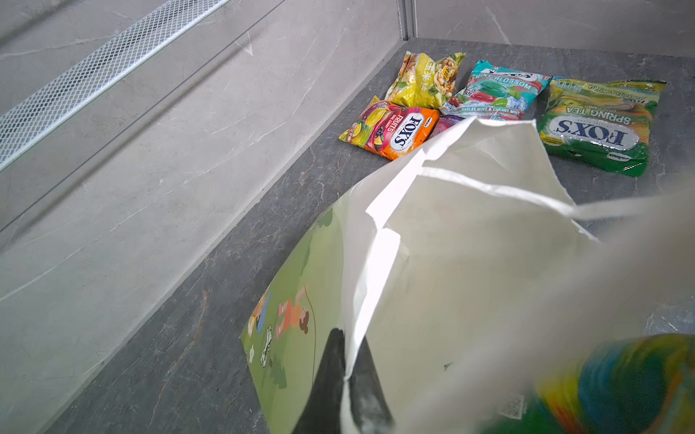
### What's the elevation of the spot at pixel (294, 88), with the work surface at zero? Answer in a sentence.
It's 10.0 centimetres up.

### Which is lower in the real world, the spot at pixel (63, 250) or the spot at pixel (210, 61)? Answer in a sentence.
The spot at pixel (63, 250) is lower.

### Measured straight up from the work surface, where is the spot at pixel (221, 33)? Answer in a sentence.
It's 23.9 centimetres up.

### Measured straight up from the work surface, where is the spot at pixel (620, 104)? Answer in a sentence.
Its height is 2.0 centimetres.

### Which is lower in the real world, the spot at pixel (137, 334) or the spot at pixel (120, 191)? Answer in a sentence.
The spot at pixel (137, 334) is lower.

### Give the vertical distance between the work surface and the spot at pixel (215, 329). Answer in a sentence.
Its height is 0.0 centimetres.

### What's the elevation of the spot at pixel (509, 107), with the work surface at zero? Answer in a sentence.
It's 2.5 centimetres up.

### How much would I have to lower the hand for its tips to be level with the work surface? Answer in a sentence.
The tips are 24.8 centimetres up.

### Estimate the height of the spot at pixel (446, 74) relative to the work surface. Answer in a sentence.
Its height is 4.3 centimetres.

